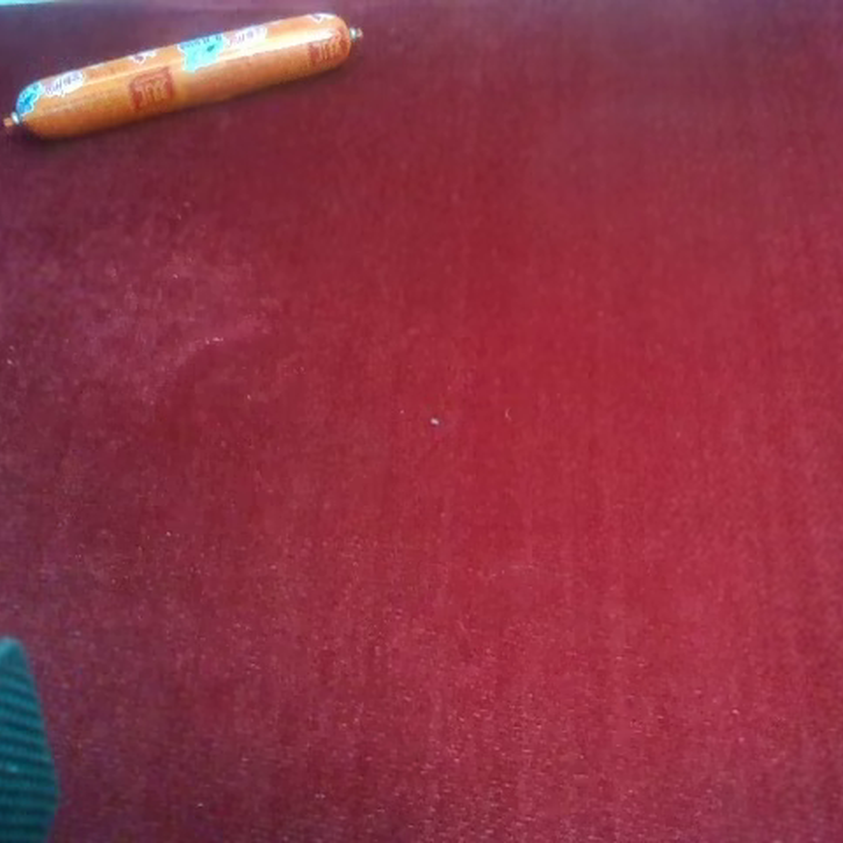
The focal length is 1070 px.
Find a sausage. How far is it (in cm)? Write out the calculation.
Location: (183, 76)
Edge pixels: (3, 119), (360, 33)
Size in the image = sqrt((360 - 3)^2 + (119 - 33)^2) = 367 px
Physical size ≈ 18.1 cm
Depth = focal length * physical size / size in the image = 1070 * 18.1 / 367 = 52.8 cm
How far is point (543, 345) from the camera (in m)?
0.473
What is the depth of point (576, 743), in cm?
37.1
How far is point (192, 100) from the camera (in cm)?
55.3
